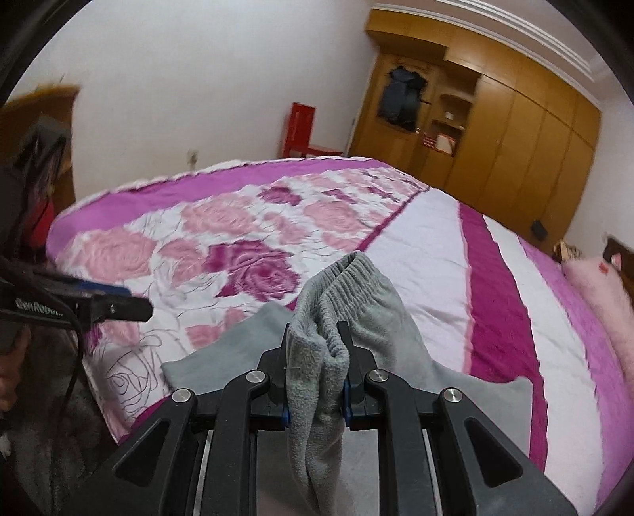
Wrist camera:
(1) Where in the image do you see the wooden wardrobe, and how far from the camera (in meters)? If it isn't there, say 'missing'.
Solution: 495,135, 1.78 meters
